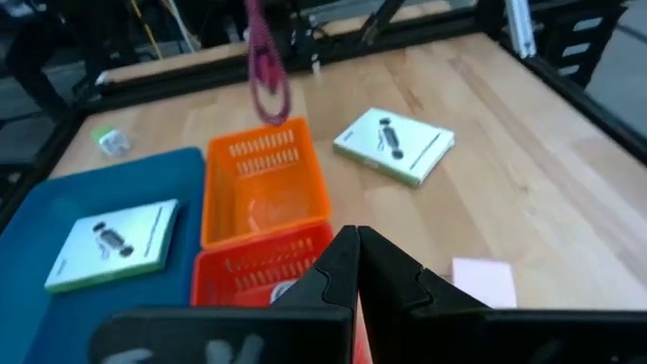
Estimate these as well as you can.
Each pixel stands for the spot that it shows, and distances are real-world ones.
From point (207, 185) to point (231, 124) it is 19.4 centimetres.
From the viewpoint of this photo, point (207, 185) is 32.1 centimetres away.
The direct distance between point (64, 117) and point (543, 230) works out to 69.8 centimetres.
The real-world distance between point (606, 252) and point (230, 316) is approximately 34.3 centimetres.
